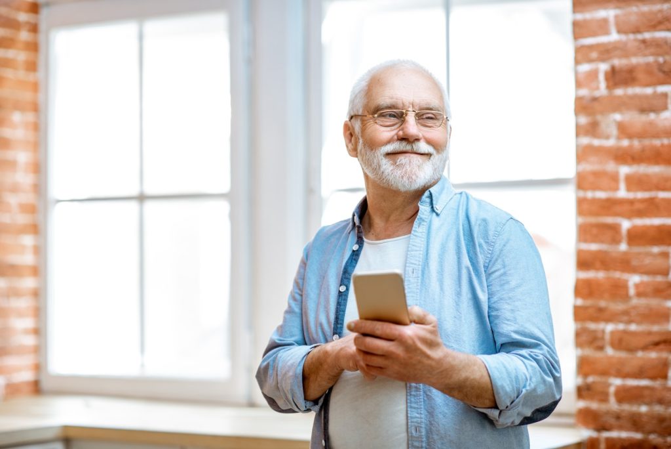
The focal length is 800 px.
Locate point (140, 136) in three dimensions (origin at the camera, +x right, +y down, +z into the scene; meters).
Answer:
(-0.79, -0.36, 3.22)

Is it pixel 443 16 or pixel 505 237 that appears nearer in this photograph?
pixel 505 237

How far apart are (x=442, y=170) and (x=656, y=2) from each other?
1.06m

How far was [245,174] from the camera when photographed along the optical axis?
302 cm

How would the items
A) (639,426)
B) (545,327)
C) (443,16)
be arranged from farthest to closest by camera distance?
(443,16), (639,426), (545,327)

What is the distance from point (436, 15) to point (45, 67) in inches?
65.9

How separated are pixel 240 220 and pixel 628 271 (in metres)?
1.40

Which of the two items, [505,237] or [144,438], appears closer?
[505,237]

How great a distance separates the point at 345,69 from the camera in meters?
2.98

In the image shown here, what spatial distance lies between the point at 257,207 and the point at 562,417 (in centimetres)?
130

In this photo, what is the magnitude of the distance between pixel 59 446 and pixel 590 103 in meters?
2.04

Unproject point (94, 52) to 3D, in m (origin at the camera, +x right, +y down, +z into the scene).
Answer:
(-1.01, -0.72, 3.35)

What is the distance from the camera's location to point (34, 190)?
3.34 m

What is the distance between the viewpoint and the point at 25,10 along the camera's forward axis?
3311mm

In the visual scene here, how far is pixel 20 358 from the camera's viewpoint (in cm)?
325

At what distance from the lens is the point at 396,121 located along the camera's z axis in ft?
5.79

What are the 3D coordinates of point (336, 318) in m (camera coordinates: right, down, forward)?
(0.00, 0.21, 1.74)

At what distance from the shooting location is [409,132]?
5.65 ft

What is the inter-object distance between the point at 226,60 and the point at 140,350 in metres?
1.20

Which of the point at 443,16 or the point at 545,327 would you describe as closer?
the point at 545,327

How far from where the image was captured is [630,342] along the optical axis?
235cm

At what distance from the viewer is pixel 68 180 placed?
3.36m

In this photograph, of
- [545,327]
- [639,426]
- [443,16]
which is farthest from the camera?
[443,16]
